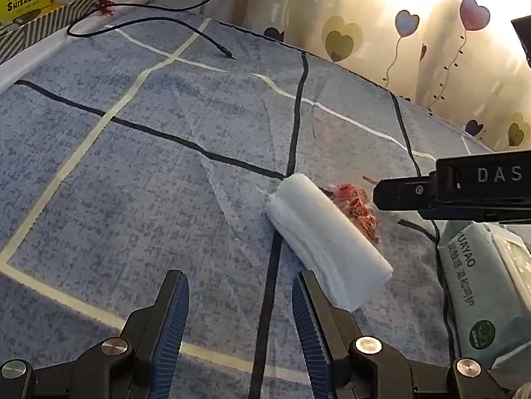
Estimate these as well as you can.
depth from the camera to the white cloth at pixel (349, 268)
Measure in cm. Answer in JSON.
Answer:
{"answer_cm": 21.5}
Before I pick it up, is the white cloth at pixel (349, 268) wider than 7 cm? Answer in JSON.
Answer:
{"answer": false}
